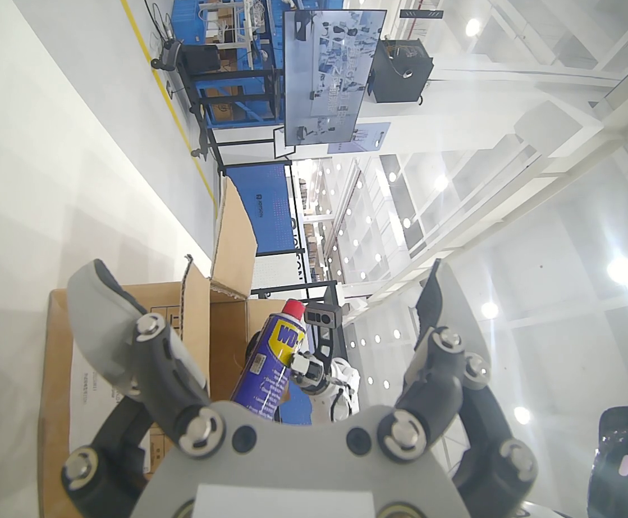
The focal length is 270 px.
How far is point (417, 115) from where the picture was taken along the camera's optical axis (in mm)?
3236

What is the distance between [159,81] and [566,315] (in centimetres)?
610.2

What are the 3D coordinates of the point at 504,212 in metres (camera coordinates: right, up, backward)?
(3.137, 0.764, -4.414)

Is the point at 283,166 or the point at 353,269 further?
the point at 353,269

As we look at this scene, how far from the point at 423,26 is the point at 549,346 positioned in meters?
5.165

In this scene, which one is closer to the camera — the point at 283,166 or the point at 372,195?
the point at 283,166

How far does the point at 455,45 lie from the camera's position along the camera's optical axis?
362.8cm

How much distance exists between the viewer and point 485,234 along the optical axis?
15.927ft

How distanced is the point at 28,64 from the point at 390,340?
6.673m

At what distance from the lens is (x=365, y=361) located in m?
6.519

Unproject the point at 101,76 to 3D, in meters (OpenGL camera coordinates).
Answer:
(-1.133, 0.978, -1.285)

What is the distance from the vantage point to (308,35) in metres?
2.064

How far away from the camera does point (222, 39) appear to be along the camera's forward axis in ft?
8.055

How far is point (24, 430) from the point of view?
0.178 meters

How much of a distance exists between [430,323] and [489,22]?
512.0cm

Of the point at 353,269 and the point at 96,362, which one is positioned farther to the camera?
the point at 353,269

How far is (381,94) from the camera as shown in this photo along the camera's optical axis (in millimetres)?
3044

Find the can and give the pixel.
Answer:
(273, 360)
